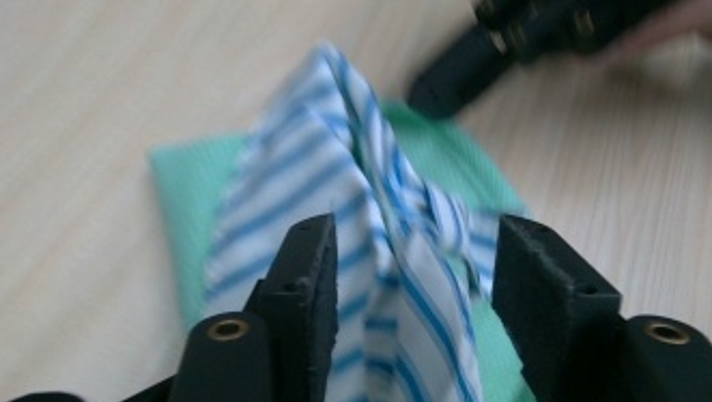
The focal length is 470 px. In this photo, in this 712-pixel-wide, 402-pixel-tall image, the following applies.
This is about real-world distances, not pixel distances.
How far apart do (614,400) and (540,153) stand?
0.181 meters

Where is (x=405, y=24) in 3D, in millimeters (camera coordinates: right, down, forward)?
(28, -100, 268)

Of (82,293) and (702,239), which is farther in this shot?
(702,239)

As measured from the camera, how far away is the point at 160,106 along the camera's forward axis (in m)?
0.225

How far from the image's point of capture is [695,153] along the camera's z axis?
24.1 cm

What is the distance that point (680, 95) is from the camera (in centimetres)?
26.1

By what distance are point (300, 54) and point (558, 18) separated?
13.2 centimetres

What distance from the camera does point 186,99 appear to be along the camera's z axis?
22.9cm

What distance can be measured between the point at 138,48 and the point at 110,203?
0.291 feet

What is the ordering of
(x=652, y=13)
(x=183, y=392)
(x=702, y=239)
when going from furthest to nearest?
(x=702, y=239)
(x=652, y=13)
(x=183, y=392)

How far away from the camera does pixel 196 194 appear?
196 millimetres

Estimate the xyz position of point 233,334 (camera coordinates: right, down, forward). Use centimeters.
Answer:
(-1.8, 2.0, 6.9)

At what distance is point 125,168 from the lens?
0.680 feet

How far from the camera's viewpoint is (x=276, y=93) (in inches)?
9.26

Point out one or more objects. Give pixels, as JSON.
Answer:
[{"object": "striped cloth", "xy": [394, 278]}]

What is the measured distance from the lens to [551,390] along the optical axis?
0.243 ft

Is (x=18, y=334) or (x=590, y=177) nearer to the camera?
(x=18, y=334)

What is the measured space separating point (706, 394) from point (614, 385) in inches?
0.66
